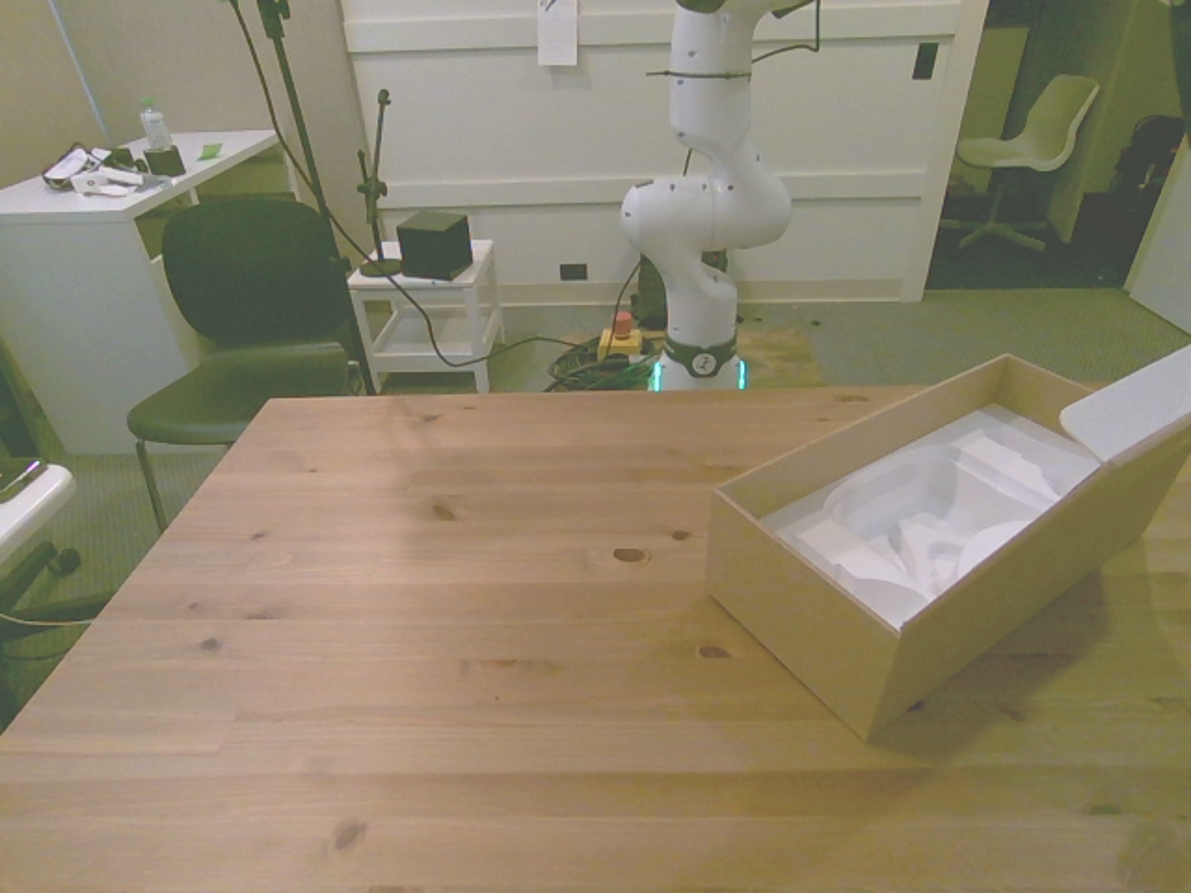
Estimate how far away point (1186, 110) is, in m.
0.438
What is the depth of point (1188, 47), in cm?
43.3
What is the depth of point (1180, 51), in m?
0.436
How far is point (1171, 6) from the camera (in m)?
0.436
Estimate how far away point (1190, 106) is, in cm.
43.6
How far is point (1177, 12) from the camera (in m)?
0.433
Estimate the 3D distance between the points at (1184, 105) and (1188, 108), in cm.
0.3
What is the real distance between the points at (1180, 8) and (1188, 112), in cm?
6.0
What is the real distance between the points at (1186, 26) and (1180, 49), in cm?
1.2
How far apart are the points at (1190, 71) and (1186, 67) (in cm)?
0.3
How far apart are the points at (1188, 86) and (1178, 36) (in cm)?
3.1
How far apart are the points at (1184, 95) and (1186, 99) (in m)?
0.003
